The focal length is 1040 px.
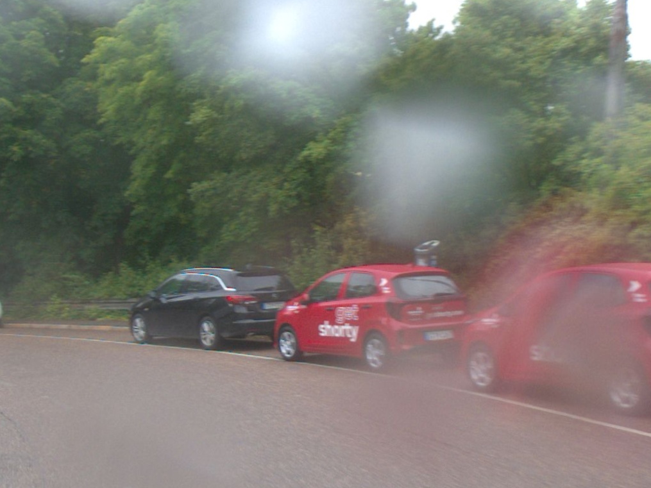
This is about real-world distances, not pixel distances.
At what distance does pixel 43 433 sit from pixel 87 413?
55.3 inches

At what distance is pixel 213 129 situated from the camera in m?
25.6

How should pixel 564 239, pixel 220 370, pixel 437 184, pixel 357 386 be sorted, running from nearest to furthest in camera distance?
pixel 357 386, pixel 220 370, pixel 564 239, pixel 437 184

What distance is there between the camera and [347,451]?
8.84m

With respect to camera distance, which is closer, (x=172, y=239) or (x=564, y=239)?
(x=564, y=239)

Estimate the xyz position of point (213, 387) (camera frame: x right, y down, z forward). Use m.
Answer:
(-1.47, 1.81, 13.60)

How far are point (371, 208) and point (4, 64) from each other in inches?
516

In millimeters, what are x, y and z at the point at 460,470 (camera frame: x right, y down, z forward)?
(1052, 1687, 8031)

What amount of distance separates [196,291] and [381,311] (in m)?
6.10

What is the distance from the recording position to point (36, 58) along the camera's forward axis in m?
30.6

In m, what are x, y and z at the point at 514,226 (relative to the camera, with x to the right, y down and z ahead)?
(3.49, -0.31, 19.17)

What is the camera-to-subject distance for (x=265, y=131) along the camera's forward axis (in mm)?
28878

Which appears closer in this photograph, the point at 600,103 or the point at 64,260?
the point at 600,103

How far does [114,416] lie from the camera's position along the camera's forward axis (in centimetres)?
1132

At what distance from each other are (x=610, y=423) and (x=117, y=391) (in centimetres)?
668

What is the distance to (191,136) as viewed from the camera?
2799 cm

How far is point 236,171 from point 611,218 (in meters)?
12.7

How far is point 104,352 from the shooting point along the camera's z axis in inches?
760

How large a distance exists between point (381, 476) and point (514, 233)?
1193cm

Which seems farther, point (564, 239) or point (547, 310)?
point (564, 239)

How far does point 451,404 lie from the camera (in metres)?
11.5

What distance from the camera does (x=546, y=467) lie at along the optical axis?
8001 mm

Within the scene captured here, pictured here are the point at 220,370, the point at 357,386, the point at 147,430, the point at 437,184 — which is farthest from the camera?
the point at 437,184
